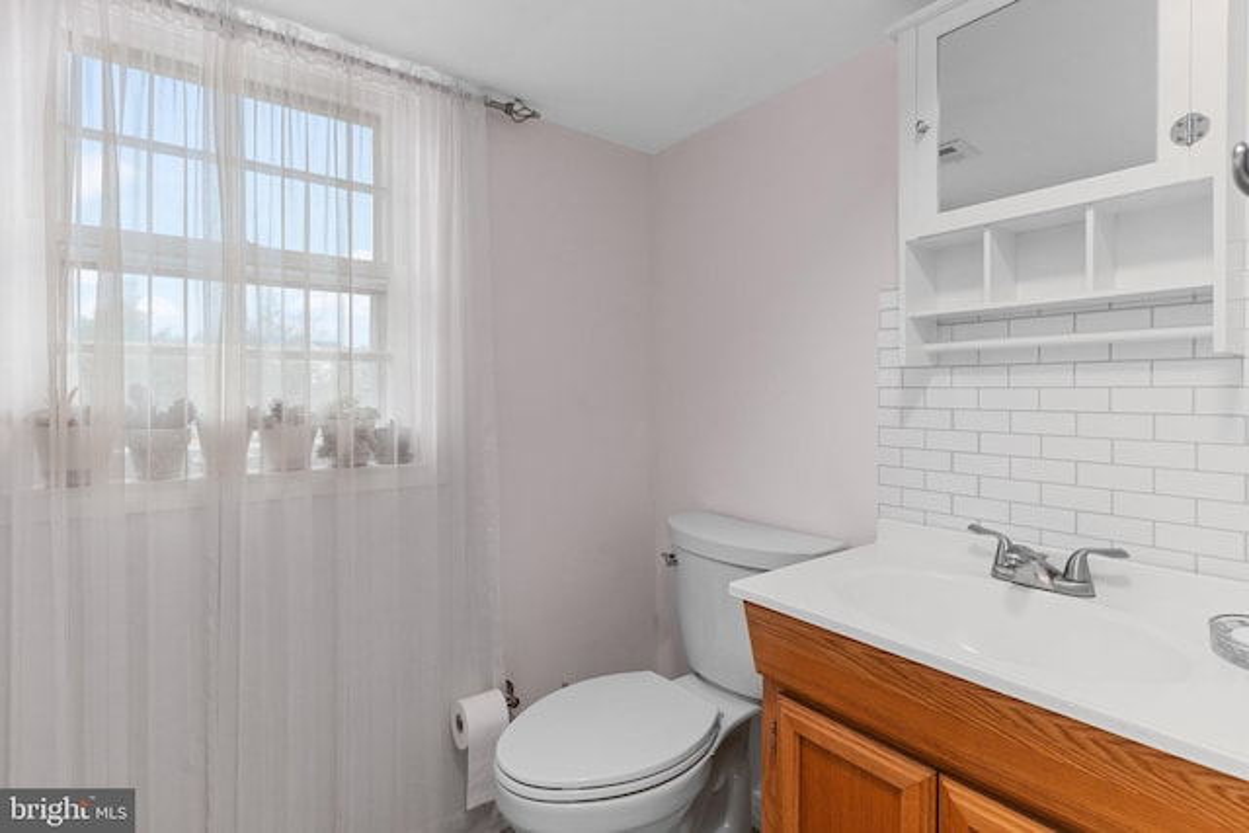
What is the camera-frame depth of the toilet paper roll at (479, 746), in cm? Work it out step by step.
Opposite edges: (472, 694), (491, 802)
True size across the line of sight ≈ 30.4 cm
Size in the image = √((491 - 472)² + (802 - 694)²) = 110 px
Focal length ≈ 620 px
Depth = focal length × true size / size in the image = 620 × 30.4 / 110 = 171.3 cm
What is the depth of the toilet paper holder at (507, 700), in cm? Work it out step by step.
Opposite edges: (454, 726), (519, 696)
True size across the line of sight ≈ 21.4 cm
Size in the image = √((519 - 454)² + (726 - 696)²) = 72 px
Depth = focal length × true size / size in the image = 620 × 21.4 / 72 = 184.3 cm
